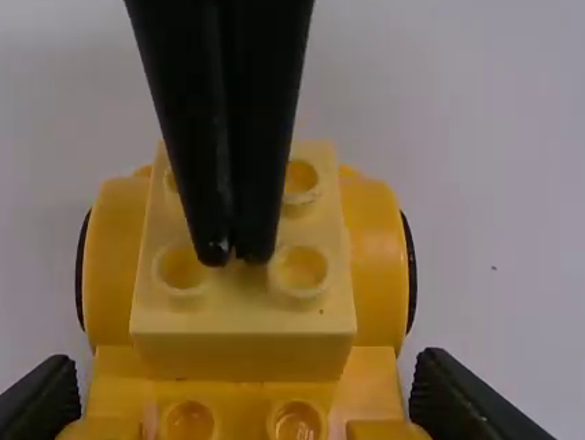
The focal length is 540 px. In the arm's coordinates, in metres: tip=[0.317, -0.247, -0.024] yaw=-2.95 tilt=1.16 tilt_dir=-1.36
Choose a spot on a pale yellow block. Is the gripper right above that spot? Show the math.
Pale yellow block: pixel (245, 316)
Spot straight below the gripper: (245, 382)
Gap right in the image ≈ 0.002 m
Gap up in the image ≈ -0.001 m
Image right, in the arm's axes = (cos(yaw), sin(yaw)) = (cos(-2.95), sin(-2.95)) = (-0.982, -0.190)
Image up, in the arm's axes = (-sin(yaw), cos(yaw)) = (0.190, -0.982)
Move = gap right × image right + gap up × image up = 0.002 × (-0.982, -0.190) + (-0.001) × (0.190, -0.982) = (-0.002, 0.001) m
New position = tip + move = (0.317, -0.247) + (-0.002, 0.001) = (0.315, -0.246) m
Length of the move = √((-0.002)² + 0.001²) = 0.002 m
Lined up (within 0.02 m)? 0.002 < 0.02, so yes
